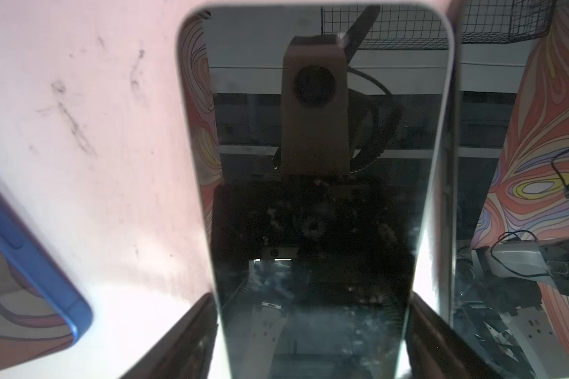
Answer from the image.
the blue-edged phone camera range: 89 mm.
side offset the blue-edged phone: Left by 106 mm.
